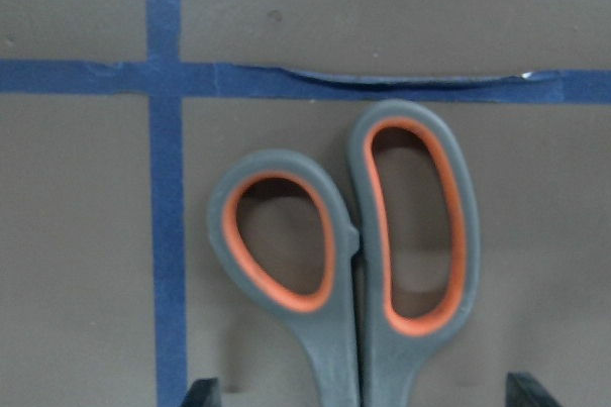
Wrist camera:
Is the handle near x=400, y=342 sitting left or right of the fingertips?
Right, judging by the image.

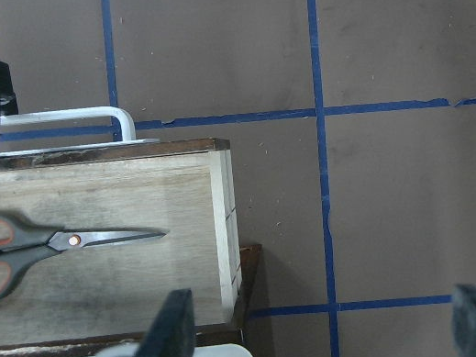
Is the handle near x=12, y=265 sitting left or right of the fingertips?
Left, judging by the image.

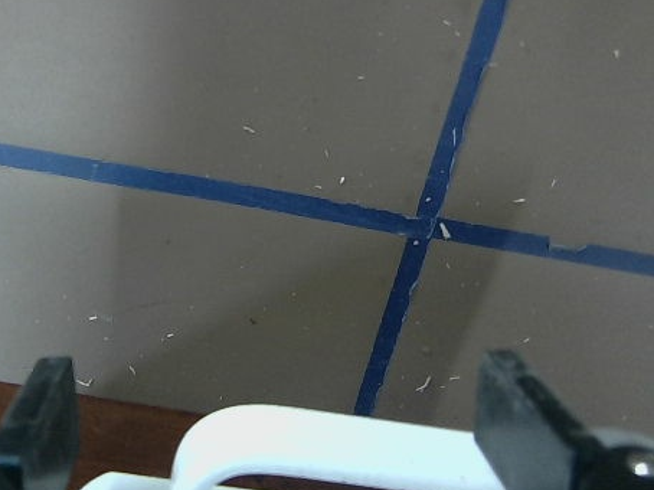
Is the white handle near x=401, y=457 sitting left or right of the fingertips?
Right, judging by the image.

